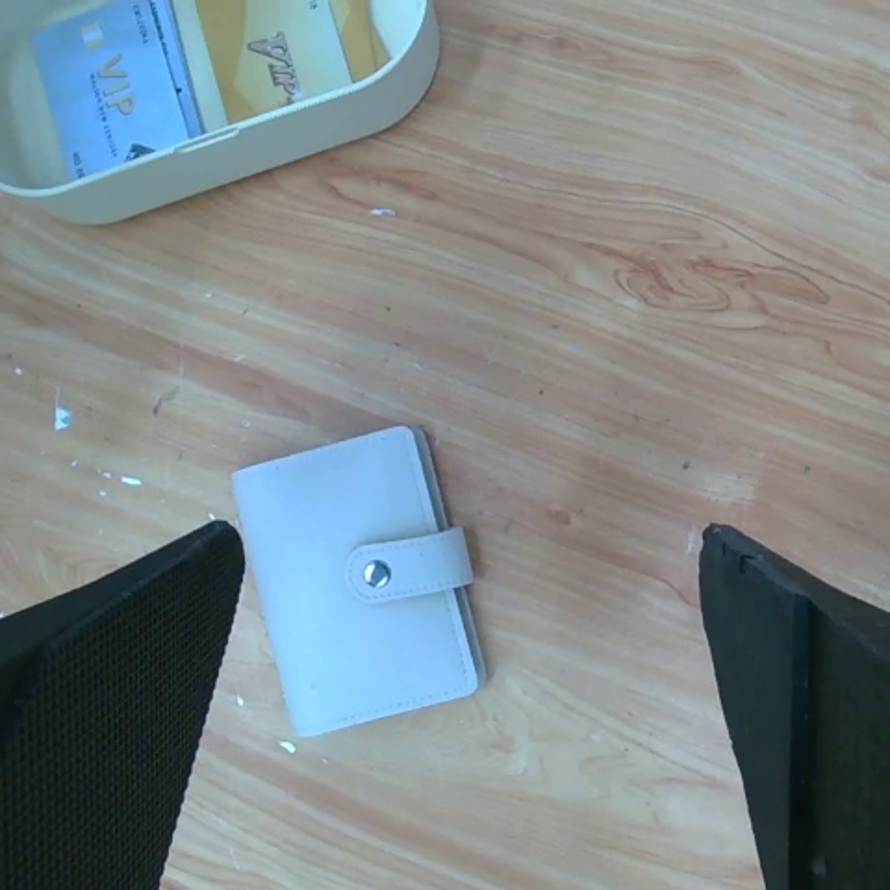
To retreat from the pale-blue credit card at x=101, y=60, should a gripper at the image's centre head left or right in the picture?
right
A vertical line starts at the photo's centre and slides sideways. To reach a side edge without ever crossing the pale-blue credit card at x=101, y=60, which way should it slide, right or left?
right
